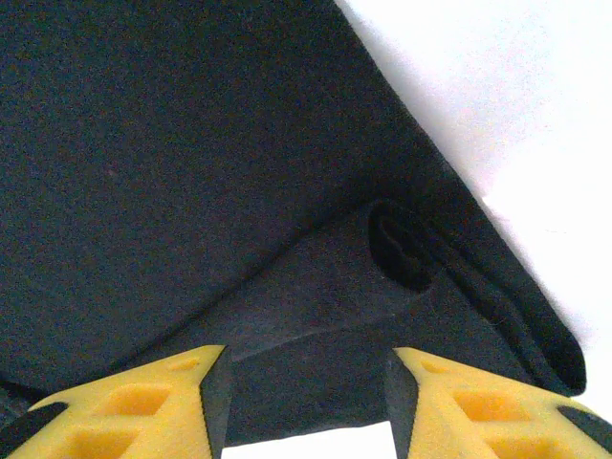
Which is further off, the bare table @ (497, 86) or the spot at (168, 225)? the spot at (168, 225)
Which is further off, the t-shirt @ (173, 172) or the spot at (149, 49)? the t-shirt @ (173, 172)
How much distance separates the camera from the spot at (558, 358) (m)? roughly 0.130 m
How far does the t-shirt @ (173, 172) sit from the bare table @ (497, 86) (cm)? roughly 10.6 cm
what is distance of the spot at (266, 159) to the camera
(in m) roughly 0.120 m
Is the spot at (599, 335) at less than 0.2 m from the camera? yes
